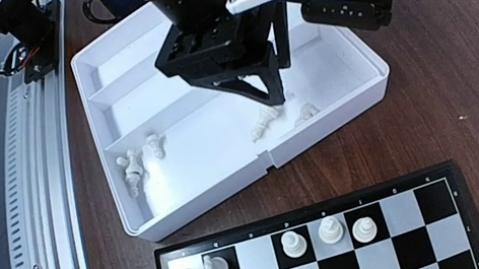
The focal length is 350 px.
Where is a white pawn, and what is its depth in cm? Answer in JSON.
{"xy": [363, 229], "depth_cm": 25.8}
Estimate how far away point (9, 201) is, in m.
0.399
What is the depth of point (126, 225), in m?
0.295
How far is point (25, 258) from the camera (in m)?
0.363
